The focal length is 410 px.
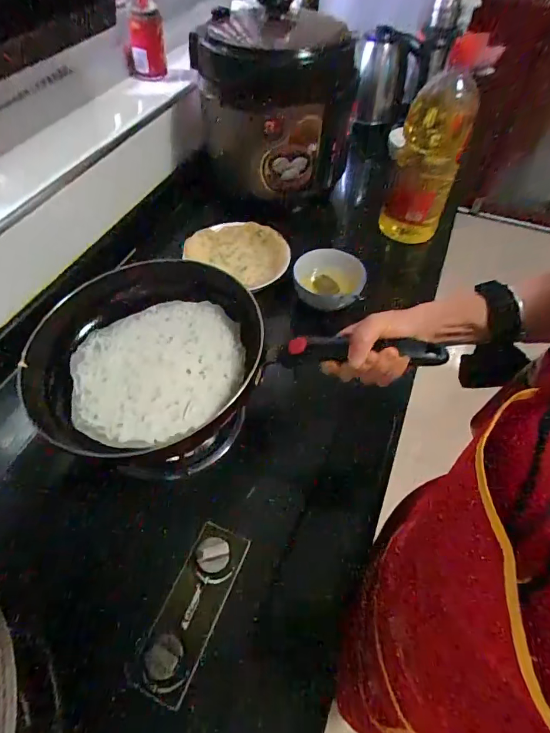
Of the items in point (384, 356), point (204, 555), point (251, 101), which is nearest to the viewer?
point (384, 356)

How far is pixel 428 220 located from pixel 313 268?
1.039ft

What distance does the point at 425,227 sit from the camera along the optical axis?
88.9 cm

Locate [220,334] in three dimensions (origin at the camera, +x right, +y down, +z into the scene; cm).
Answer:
(-7.2, -4.3, 54.5)

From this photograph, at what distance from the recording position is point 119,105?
84.8 centimetres

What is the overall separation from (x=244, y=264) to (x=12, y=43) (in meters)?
0.48

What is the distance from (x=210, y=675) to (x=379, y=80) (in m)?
1.48

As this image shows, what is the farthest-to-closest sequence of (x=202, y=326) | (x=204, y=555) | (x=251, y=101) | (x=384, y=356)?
(x=251, y=101)
(x=202, y=326)
(x=204, y=555)
(x=384, y=356)

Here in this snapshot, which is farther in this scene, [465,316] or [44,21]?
[44,21]

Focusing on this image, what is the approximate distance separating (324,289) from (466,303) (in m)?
0.40

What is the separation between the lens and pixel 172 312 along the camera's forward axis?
0.58 meters

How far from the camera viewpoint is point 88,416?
0.49 metres

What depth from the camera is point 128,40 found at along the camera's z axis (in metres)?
0.78

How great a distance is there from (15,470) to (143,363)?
18.5 centimetres

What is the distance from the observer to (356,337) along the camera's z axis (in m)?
0.41

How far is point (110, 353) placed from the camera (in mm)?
546

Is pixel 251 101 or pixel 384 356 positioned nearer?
pixel 384 356

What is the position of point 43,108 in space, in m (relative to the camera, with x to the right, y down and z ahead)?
(-0.415, -0.462, 0.735)

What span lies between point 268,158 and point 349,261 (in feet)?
0.87

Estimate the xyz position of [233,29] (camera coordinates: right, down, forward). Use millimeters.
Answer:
(-75, -608, 740)

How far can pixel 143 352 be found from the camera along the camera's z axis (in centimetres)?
54.6

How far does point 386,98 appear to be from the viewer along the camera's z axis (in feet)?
4.32

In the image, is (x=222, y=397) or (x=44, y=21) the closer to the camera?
(x=222, y=397)
